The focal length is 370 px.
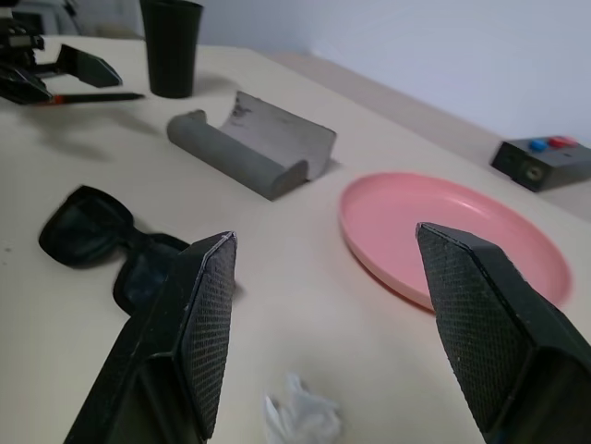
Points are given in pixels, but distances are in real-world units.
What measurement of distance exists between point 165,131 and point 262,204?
0.576 feet

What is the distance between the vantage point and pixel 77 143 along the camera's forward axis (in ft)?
1.22

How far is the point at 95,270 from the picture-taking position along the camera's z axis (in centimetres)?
24.1

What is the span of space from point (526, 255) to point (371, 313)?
0.17m

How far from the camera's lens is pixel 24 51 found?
341 millimetres

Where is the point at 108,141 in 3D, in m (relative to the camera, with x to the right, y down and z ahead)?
(-0.195, -0.084, 0.385)

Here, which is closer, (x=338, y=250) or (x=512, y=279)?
(x=512, y=279)

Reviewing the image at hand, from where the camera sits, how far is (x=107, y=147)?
1.233 feet

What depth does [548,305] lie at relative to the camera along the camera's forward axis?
0.205ft

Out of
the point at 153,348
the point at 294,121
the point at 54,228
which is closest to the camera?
the point at 153,348

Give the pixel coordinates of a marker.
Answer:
(92, 97)

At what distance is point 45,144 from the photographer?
0.36m

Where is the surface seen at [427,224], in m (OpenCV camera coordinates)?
(0.037, 0.001, 0.098)

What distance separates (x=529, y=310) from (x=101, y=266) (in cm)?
25.0

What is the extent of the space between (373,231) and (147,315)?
0.27 m

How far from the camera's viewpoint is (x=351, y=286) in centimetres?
26.8

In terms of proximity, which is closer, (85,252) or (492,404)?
(492,404)

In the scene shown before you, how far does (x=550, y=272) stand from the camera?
28.9 cm
